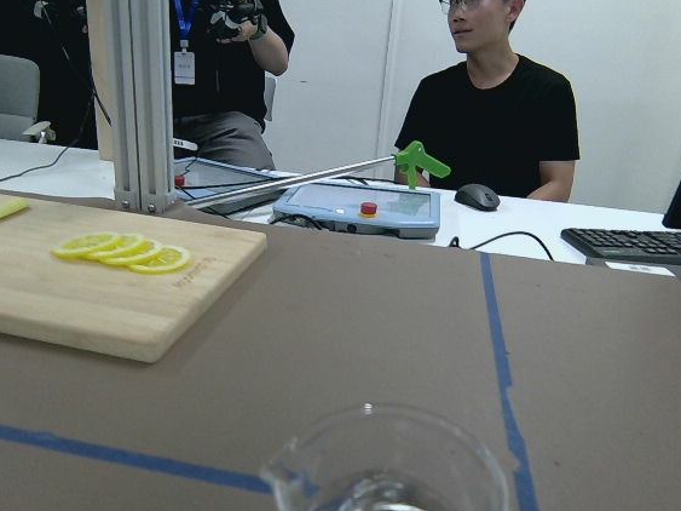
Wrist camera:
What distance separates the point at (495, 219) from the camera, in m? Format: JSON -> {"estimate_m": 1.118}
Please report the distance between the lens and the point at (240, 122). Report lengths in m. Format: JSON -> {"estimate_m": 1.611}
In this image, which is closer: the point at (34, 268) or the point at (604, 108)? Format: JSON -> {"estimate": "point at (34, 268)"}
